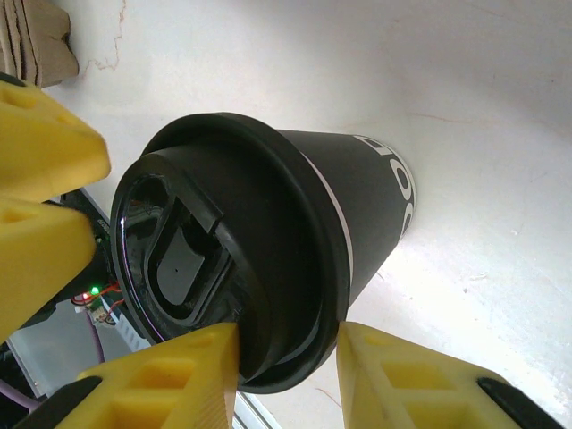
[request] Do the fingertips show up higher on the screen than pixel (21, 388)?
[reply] yes
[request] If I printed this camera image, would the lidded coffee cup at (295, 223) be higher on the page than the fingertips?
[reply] yes
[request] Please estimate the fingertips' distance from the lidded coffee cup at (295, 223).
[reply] 3.2 centimetres
